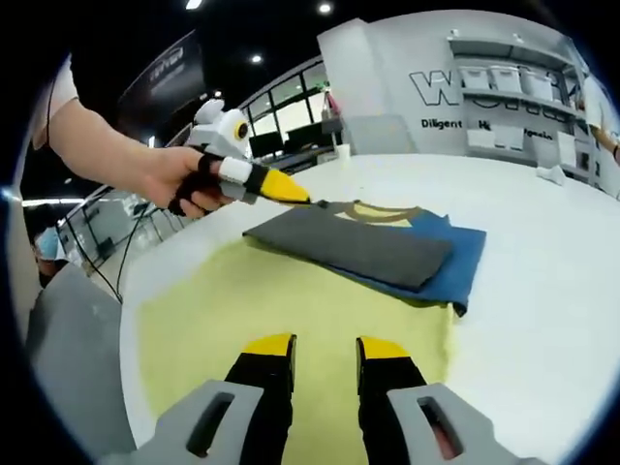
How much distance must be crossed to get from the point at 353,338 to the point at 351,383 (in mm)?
39

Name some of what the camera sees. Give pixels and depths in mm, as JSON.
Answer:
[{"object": "folded dark-and-blue T-shirt", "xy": [387, 247], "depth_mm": 234}]

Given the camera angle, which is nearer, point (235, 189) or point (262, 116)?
point (235, 189)

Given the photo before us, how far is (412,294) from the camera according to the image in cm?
16.4

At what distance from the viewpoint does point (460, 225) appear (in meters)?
0.249

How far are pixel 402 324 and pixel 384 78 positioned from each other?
2755mm

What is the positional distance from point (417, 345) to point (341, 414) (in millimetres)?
72

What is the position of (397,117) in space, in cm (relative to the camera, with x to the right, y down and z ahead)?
(50.8, -84.6, 113.2)

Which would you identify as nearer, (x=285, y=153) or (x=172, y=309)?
(x=172, y=309)

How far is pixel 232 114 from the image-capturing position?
0.203 metres

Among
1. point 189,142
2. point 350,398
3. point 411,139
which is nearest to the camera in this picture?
point 350,398

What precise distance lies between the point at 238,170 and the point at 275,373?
0.187 meters

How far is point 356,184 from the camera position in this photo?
525mm

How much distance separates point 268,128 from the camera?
4.104 m

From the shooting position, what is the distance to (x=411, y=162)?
0.694 metres

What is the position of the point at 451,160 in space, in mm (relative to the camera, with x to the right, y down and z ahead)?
(511, -326, 645)

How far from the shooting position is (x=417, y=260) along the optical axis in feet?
0.651

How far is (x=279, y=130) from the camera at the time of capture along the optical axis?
12.992 ft
